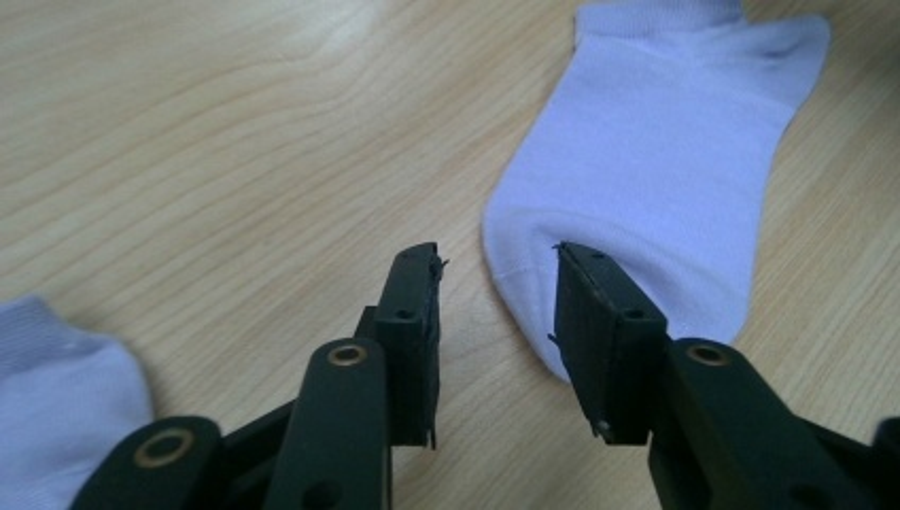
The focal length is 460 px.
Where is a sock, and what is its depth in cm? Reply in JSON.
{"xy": [633, 181], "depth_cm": 15.4}
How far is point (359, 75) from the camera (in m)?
0.173
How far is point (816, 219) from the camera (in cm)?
15.5
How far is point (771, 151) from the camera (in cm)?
16.6
